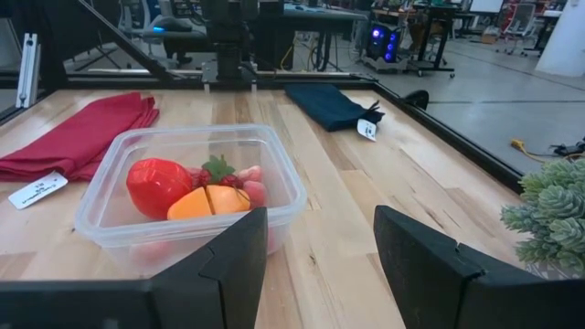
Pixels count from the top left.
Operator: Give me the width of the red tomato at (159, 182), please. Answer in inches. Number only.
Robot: 2.1
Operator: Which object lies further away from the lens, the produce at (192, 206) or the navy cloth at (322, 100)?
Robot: navy cloth
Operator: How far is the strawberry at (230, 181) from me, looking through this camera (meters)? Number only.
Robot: 0.312
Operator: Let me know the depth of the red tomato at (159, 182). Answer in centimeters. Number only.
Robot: 28.0
